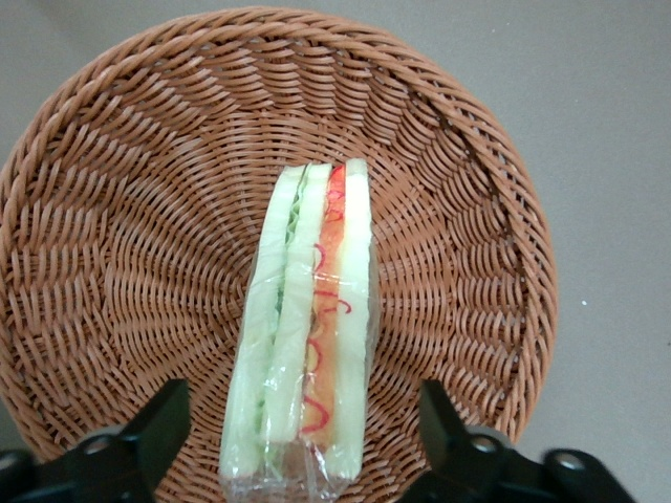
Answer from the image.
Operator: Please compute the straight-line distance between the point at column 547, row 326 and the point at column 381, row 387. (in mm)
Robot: 103
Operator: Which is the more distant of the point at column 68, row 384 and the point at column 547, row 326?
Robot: point at column 68, row 384
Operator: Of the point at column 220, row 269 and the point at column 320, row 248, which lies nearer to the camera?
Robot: point at column 320, row 248
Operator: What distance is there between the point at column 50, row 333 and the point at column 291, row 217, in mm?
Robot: 162
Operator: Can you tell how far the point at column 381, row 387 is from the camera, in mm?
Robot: 250
